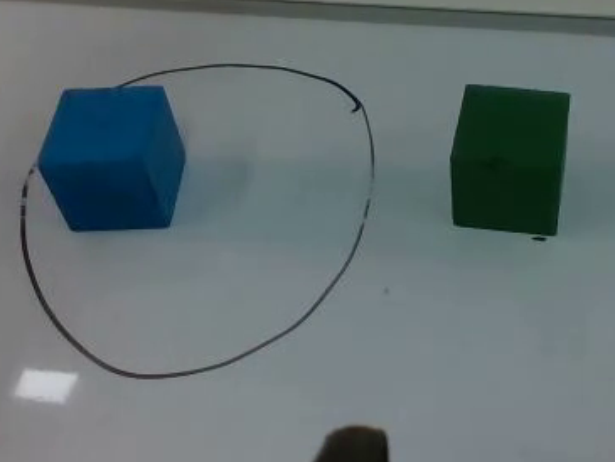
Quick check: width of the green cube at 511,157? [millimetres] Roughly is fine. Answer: The green cube at 511,157: about 49 mm.
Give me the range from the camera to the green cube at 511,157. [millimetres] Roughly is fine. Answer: About 451 mm from the camera.
